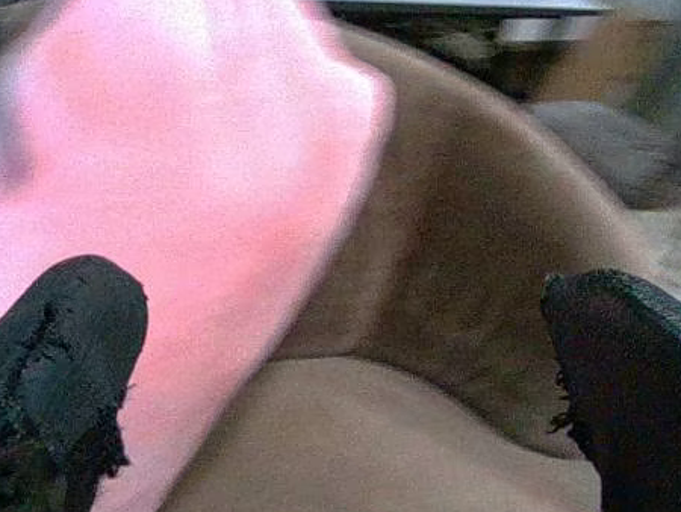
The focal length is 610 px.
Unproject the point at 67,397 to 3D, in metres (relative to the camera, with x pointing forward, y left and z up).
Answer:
(0.069, 0.031, -0.016)

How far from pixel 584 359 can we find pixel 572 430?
0.039ft

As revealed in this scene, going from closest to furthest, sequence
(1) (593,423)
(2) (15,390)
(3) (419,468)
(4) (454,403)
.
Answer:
(2) (15,390) → (1) (593,423) → (3) (419,468) → (4) (454,403)

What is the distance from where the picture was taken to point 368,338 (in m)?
0.774

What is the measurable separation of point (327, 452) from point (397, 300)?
0.199 meters

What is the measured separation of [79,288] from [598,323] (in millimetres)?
72

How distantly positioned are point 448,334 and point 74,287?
686 mm

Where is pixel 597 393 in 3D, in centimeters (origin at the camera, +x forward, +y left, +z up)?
(9.4, -3.7, -2.0)

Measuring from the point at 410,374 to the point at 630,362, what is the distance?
2.360 ft

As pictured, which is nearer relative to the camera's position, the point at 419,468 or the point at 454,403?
the point at 419,468

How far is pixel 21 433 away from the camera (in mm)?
62

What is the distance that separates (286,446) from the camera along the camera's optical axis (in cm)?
63.2

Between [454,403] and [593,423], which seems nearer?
[593,423]

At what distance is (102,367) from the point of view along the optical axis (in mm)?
78

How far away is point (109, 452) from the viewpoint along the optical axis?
0.076 m

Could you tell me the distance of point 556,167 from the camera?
702mm

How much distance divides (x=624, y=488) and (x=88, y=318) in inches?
2.94

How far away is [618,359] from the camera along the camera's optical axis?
8.8 cm

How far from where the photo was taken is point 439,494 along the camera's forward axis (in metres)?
0.633

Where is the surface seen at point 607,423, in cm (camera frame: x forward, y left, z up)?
(9.1, -3.7, -2.4)

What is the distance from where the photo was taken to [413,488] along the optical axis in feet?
2.069

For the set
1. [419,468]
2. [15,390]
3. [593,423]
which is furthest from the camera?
[419,468]

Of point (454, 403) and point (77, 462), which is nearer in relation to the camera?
point (77, 462)
